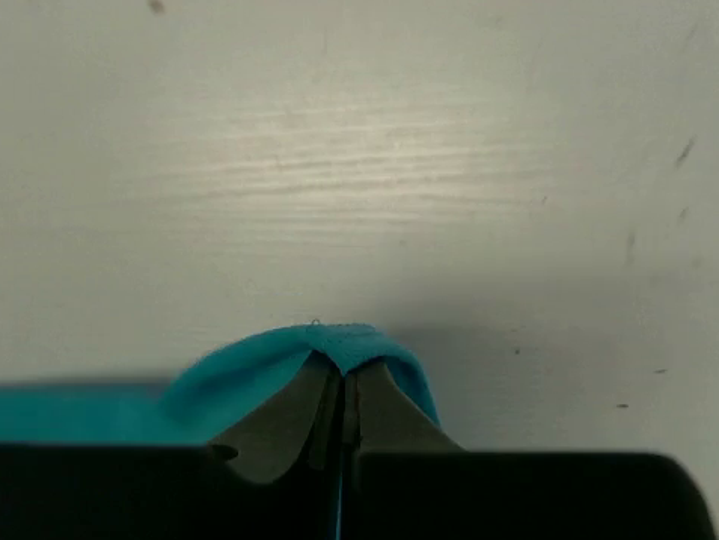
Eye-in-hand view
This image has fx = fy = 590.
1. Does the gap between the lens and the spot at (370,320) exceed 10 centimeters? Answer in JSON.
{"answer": true}
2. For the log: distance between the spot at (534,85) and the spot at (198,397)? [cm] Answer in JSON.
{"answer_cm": 19.1}
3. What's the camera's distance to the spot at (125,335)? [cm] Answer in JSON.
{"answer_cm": 26.8}
